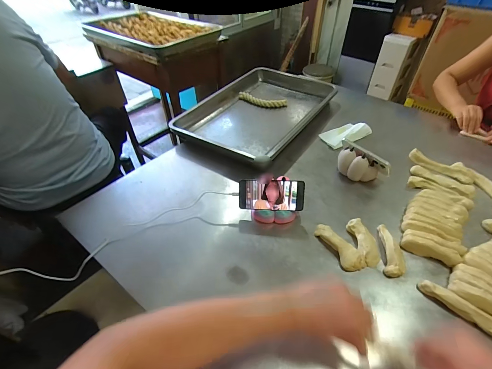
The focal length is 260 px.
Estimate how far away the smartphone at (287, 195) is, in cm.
65.9
